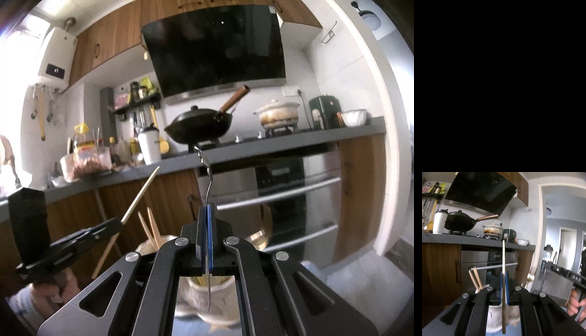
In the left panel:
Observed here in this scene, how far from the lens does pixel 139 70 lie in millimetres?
987

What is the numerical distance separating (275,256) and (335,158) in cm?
65.2

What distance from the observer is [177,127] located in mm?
721

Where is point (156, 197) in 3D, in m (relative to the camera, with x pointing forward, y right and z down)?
(0.577, -0.192, 0.100)

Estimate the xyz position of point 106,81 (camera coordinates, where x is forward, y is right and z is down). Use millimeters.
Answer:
(965, -827, -735)

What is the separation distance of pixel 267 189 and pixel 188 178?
287 millimetres

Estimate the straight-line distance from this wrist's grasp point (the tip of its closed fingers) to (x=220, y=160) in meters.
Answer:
0.391

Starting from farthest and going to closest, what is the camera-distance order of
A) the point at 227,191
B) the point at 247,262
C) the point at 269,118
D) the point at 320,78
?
the point at 320,78
the point at 269,118
the point at 227,191
the point at 247,262

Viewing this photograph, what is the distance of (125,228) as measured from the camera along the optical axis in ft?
2.038

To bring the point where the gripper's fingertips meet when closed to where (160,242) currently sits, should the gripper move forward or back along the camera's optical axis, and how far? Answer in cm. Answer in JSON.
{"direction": "forward", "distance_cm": 12.7}

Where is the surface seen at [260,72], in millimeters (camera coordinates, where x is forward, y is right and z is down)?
(909, 365, -677)

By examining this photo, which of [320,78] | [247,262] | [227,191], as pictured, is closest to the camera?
[247,262]

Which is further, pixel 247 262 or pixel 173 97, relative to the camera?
pixel 173 97

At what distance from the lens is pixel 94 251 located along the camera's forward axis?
0.494 meters

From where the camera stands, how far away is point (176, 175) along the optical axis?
55.9 cm

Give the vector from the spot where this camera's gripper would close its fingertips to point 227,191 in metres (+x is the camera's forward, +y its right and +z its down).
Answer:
(0.422, 0.070, 0.034)

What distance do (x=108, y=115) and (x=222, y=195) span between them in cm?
111.9

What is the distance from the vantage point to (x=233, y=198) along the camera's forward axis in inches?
21.73

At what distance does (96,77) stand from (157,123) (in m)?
0.660

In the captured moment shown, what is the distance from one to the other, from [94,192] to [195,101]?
35.18 inches

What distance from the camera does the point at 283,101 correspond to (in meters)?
1.006

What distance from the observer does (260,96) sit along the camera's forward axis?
1028mm

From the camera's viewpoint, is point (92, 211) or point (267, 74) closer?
point (92, 211)

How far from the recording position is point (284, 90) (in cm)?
99.2

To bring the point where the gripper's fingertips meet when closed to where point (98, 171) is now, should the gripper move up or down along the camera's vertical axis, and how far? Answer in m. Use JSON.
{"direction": "up", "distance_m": 0.035}

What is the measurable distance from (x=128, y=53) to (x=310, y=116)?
4.515 feet

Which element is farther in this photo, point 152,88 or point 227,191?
point 152,88
